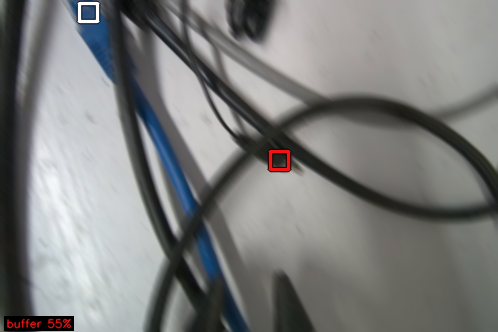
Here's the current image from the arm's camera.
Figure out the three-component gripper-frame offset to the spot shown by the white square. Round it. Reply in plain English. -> 6 cm to the left, 9 cm up and 5 cm forward.
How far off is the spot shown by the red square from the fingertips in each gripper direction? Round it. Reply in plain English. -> Roughly 2 cm to the right, 3 cm up and 4 cm forward.
